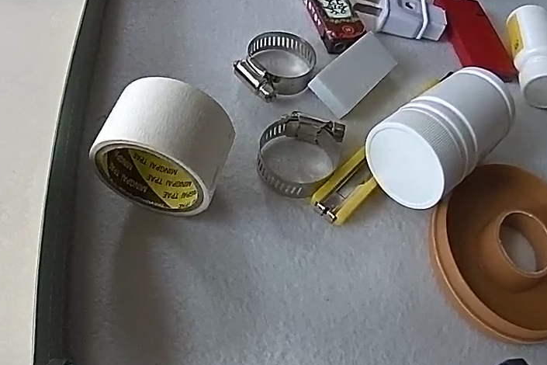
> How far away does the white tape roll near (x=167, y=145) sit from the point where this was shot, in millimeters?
Around 148 mm
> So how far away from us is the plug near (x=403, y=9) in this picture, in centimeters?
Around 24.6 cm
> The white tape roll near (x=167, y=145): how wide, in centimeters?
Around 4.4 cm
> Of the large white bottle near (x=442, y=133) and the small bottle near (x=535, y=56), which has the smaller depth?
The large white bottle
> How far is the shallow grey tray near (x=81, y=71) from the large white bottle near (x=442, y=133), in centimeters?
Around 15.6 cm
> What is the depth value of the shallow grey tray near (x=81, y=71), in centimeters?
Around 19.2 cm
